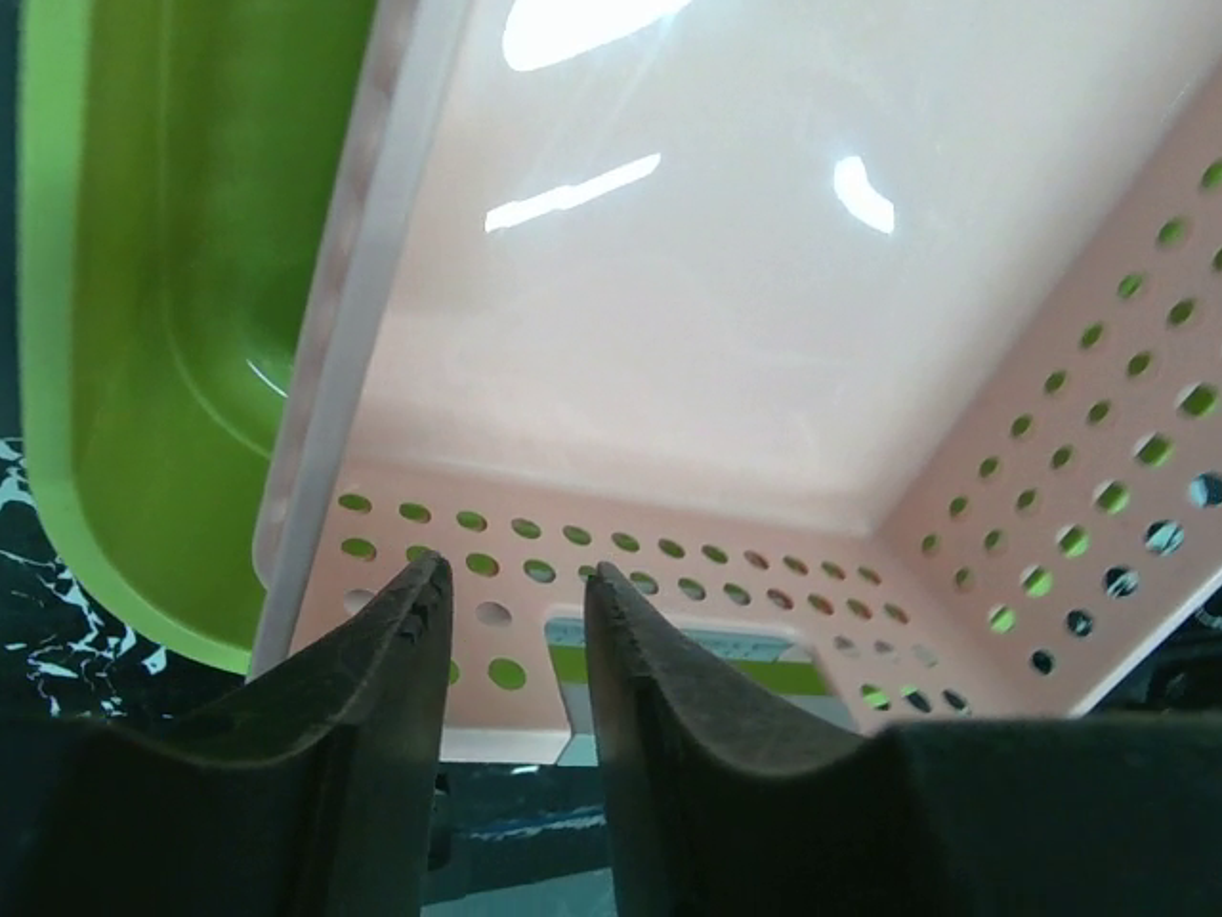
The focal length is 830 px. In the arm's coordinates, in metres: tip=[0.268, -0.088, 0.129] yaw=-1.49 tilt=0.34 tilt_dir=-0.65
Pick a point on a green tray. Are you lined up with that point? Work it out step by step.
Green tray: at (186, 94)
Where the gripper would land: (455, 385)
Offset right in the image ≈ -0.051 m
Offset up in the image ≈ 0.064 m
Image right, in the arm's axes = (cos(yaw), sin(yaw)) = (cos(-1.49), sin(-1.49)) = (0.081, -0.997)
Image up, in the arm's axes = (-sin(yaw), cos(yaw)) = (0.997, 0.081)
Move = offset right × image right + offset up × image up = -0.051 × (0.081, -0.997) + 0.064 × (0.997, 0.081) = (0.060, 0.056) m
Goal = tip + move = (0.268, -0.088) + (0.060, 0.056) = (0.328, -0.032) m
Length of the move = √(0.060² + 0.056²) = 0.082 m
Lined up (within 0.02 m)? 0.082 ≥ 0.02, so no
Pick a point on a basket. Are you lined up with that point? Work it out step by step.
Basket: at (825, 310)
Where the gripper would land: (455, 385)
Offset right in the image ≈ 0.095 m
Offset up in the image ≈ 0.012 m
Image right, in the arm's axes = (cos(yaw), sin(yaw)) = (cos(-1.49), sin(-1.49)) = (0.081, -0.997)
Image up, in the arm's axes = (-sin(yaw), cos(yaw)) = (0.997, 0.081)
Move = offset right × image right + offset up × image up = 0.095 × (0.081, -0.997) + 0.012 × (0.997, 0.081) = (0.020, -0.094) m
Goal = tip + move = (0.268, -0.088) + (0.020, -0.094) = (0.288, -0.182) m
Length of the move = √(0.020² + (-0.094)²) = 0.096 m
Lined up (within 0.02 m)? 0.096 ≥ 0.02, so no
